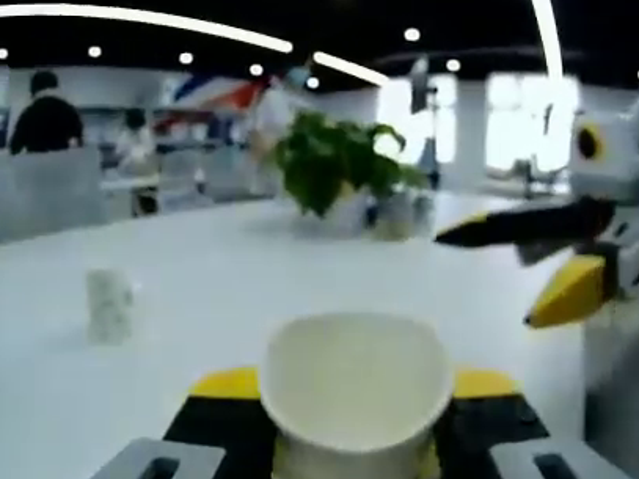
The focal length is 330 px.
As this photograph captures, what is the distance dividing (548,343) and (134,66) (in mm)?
5833

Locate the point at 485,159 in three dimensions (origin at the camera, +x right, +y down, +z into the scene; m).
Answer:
(2.655, -1.275, 4.780)

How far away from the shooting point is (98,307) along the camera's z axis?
11.75 inches

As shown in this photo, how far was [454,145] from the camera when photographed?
511.1cm

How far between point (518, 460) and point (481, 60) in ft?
19.726

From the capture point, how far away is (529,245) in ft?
0.763

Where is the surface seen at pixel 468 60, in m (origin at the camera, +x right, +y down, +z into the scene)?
(2.470, -3.011, 4.639)

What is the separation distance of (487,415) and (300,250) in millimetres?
628

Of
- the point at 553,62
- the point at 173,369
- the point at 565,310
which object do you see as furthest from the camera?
the point at 553,62

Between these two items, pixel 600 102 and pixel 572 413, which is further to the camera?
pixel 600 102

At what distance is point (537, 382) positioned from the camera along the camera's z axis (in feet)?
0.805

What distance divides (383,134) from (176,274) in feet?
1.842

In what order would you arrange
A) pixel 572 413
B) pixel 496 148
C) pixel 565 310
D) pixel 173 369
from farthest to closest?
pixel 496 148 → pixel 173 369 → pixel 572 413 → pixel 565 310

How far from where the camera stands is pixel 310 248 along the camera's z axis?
2.335 feet

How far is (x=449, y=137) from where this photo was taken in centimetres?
516.2

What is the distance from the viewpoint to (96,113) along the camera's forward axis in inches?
152.81

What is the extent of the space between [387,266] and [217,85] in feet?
18.844

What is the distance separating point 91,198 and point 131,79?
4587 millimetres

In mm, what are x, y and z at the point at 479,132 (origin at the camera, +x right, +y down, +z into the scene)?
(2584, -1728, 4790)

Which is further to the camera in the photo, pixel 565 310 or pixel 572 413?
pixel 572 413

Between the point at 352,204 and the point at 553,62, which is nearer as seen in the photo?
the point at 352,204

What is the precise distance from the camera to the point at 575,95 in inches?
140.64

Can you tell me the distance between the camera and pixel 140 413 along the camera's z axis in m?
0.219
